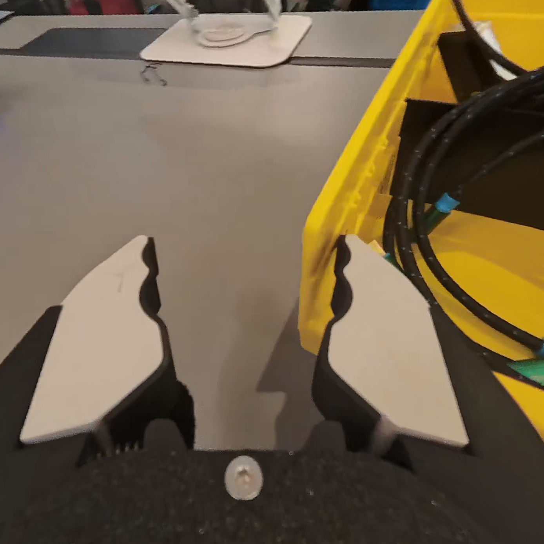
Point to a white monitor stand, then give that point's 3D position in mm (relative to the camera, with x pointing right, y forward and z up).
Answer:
(229, 42), at (-61, 428, 326)

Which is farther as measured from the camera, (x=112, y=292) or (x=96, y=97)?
(x=96, y=97)

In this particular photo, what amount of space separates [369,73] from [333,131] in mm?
123

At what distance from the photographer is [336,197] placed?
0.419ft

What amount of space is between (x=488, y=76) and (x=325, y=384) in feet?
0.847

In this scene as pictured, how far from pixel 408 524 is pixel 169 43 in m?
0.585

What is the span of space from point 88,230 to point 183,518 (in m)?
0.262

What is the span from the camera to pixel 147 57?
431 mm

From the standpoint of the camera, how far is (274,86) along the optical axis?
1.204ft

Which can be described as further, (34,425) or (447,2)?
(447,2)

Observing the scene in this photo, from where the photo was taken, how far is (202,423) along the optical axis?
17.0 cm

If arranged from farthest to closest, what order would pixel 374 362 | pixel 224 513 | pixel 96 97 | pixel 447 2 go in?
pixel 96 97, pixel 447 2, pixel 374 362, pixel 224 513

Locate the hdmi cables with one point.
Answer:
(462, 144)

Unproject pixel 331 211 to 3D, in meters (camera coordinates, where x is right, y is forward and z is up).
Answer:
(0.023, 0.126, 0.024)

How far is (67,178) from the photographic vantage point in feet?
0.965

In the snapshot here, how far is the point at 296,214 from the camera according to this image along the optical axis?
0.250 meters

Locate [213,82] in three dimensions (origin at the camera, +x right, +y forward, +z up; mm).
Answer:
(-75, 382, 240)

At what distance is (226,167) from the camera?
0.288m

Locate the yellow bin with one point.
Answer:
(352, 193)

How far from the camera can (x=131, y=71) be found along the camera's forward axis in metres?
0.418
